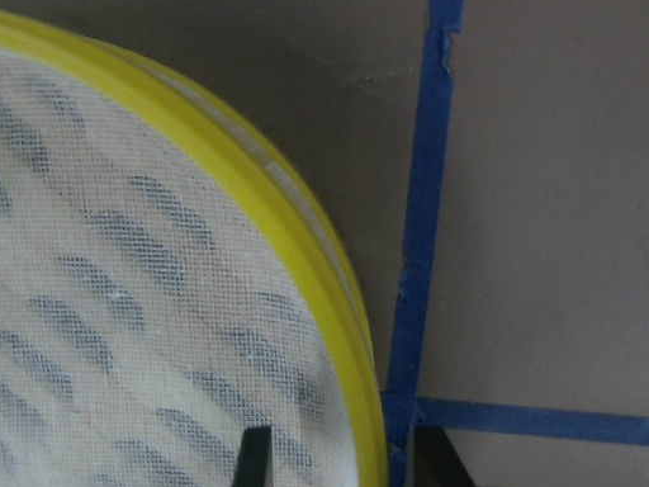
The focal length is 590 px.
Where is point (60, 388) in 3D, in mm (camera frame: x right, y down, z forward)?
(-77, 42, 169)

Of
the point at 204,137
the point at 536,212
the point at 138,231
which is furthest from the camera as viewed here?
the point at 536,212

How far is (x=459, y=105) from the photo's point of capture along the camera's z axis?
17.6cm

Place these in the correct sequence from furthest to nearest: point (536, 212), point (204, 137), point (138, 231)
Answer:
1. point (536, 212)
2. point (138, 231)
3. point (204, 137)

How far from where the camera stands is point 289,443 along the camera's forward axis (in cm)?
16.8

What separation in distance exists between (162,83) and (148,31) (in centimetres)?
5.8

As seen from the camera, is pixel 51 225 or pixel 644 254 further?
pixel 644 254

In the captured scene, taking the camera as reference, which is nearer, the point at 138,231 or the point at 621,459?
the point at 138,231

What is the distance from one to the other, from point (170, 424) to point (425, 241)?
0.308ft

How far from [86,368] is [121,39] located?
9.7 cm

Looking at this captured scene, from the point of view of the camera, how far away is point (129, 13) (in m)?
0.172

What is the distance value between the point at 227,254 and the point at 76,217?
0.141ft

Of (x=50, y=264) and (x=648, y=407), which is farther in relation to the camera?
(x=648, y=407)

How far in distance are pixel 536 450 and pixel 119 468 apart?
0.133 metres

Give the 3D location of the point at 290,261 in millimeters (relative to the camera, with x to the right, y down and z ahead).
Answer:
(-7, 4, 123)

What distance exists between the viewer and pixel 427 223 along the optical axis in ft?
0.600

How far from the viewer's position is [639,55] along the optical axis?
173 millimetres

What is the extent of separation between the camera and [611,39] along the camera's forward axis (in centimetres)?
17.2

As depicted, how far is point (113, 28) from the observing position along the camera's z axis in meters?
0.173

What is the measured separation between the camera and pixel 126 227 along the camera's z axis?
0.522 ft

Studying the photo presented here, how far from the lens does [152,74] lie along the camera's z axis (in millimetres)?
130

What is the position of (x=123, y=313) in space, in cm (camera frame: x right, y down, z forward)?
(-5.7, 2.0, 16.4)
